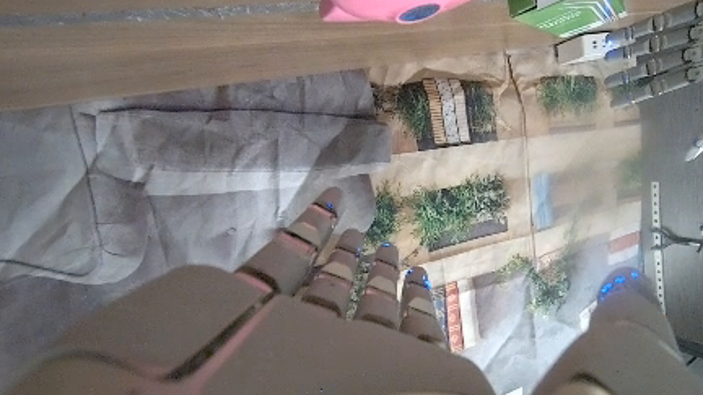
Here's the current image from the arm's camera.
- camera to pixel (x=109, y=290) longer than camera to pixel (x=661, y=259)?
- no
- For this image, determine the depth of pixel (x=113, y=207). Use cm.
- 56.8 cm
- Which is closer to the camera if you compare pixel (x=67, y=95) and pixel (x=602, y=137)?
- pixel (x=67, y=95)
- What's the camera's distance to pixel (x=482, y=78) (cm)?
- 76.4 cm
